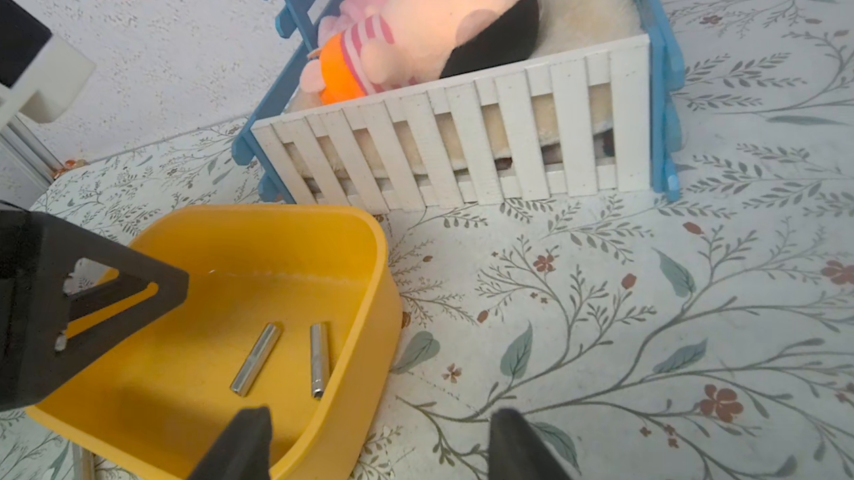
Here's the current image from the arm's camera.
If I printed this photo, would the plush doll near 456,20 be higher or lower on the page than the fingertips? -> higher
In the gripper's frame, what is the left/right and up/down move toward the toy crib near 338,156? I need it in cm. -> 3.1 to the left and 5.7 down
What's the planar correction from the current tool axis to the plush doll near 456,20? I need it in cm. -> 5.2 to the right and 4.0 up
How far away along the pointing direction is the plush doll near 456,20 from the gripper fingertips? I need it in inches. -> 9.9
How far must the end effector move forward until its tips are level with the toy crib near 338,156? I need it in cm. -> 26.2
